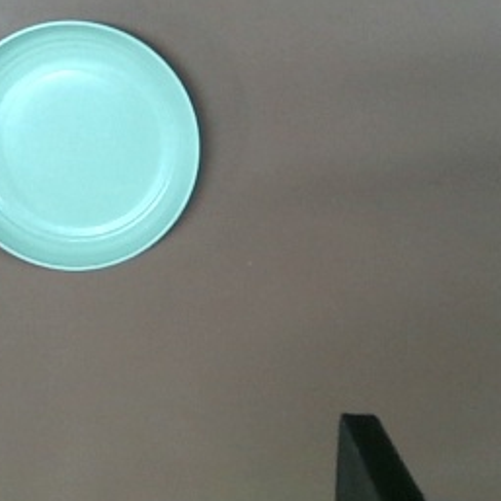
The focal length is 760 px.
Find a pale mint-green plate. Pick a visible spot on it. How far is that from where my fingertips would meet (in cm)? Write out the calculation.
Where the fingertips would meet: at (116, 457), depth ≈ 16.4 cm
Pale mint-green plate: at (73, 145), depth ≈ 60.8 cm
Forward = object depth - fingertip depth = 60.8 - 16.4 = 44.4 cm
Right of the fingertips ≈ -6.3 cm
Down from the fingertips ≈ -8.4 cm
Distance = √(forward² + right² + down²) = √(44.4² + (-6.3)² + (-8.4)²) = 45.6 cm
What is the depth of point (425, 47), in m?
0.598
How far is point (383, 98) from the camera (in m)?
0.606
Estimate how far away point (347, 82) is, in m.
0.603
